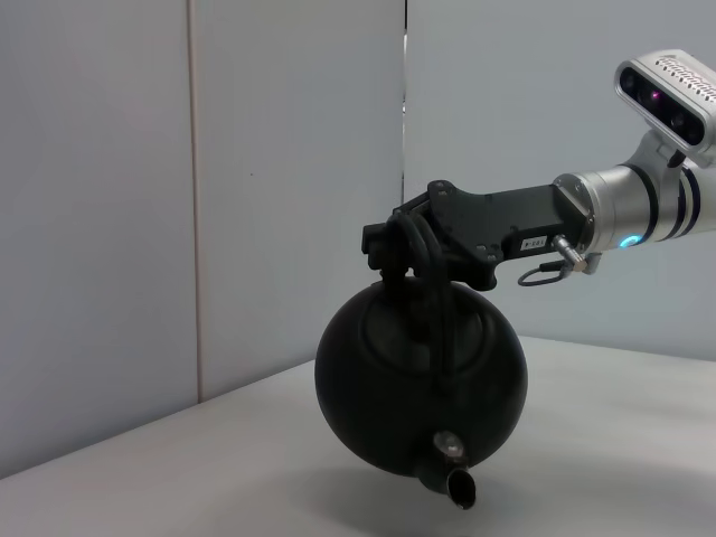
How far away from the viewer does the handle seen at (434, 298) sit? 35.7 cm
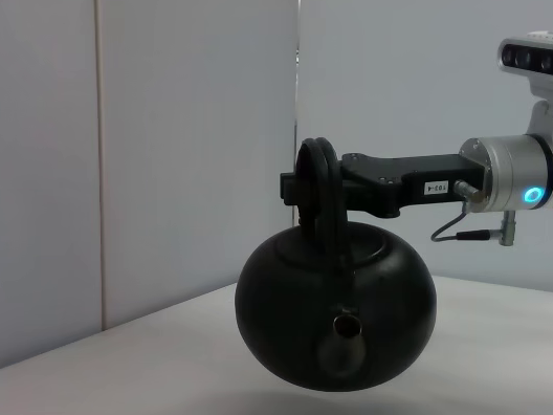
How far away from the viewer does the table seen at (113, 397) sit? 47.1 cm
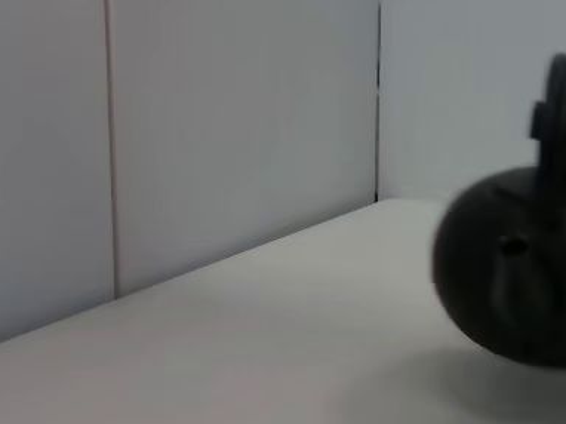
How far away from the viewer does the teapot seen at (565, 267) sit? 39.9 cm
